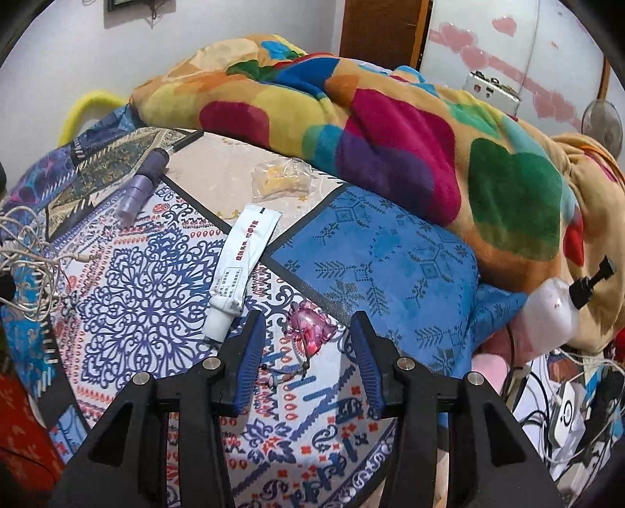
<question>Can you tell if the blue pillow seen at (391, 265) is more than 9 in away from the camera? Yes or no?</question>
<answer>no</answer>
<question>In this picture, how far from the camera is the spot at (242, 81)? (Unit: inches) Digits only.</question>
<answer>12.0</answer>
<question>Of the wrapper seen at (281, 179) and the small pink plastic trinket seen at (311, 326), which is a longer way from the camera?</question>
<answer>wrapper</answer>
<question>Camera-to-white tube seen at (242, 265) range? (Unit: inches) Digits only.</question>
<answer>5.5</answer>
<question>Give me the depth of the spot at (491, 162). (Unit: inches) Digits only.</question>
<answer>7.6</answer>
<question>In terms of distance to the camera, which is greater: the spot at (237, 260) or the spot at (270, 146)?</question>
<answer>spot at (270, 146)</answer>
